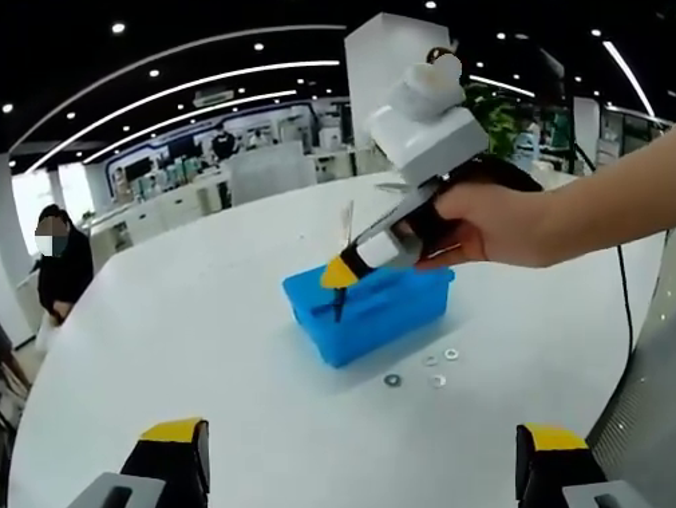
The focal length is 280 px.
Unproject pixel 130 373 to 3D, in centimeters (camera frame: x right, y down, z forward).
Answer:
(-29.6, 15.2, 29.0)

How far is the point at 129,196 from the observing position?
3.649 meters

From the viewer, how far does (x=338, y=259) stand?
232 millimetres

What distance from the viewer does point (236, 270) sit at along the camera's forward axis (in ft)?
1.700

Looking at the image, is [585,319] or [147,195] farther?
[147,195]

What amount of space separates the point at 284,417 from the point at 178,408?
128mm

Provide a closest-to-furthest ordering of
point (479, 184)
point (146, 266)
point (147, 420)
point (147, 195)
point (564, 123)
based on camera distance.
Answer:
point (479, 184), point (147, 420), point (146, 266), point (564, 123), point (147, 195)

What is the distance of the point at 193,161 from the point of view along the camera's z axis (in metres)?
4.154

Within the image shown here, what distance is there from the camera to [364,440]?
18.9cm

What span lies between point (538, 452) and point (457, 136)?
16.9cm

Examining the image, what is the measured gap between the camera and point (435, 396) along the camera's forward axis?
0.216 m

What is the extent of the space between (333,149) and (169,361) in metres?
3.113

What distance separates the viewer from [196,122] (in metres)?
4.012

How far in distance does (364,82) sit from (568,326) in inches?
122.26

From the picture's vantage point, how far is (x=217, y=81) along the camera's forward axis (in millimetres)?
3681

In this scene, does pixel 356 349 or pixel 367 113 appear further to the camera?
pixel 367 113

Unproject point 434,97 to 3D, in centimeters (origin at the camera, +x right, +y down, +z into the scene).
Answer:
(5.6, -9.9, 14.9)
